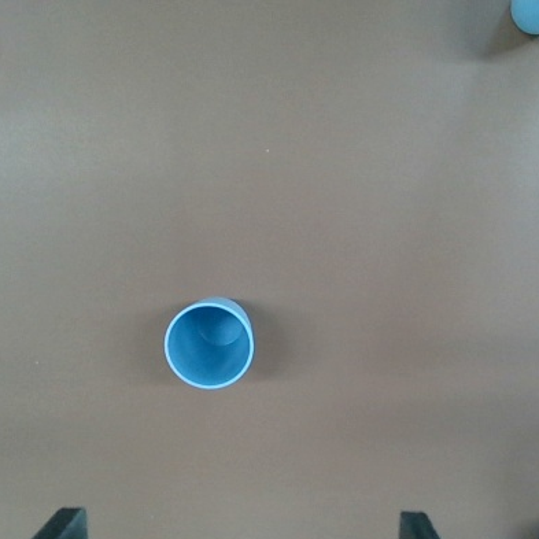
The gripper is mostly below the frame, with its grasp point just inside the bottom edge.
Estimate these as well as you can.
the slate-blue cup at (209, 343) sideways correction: left: 6.4 centimeters
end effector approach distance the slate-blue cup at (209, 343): 40.5 centimeters
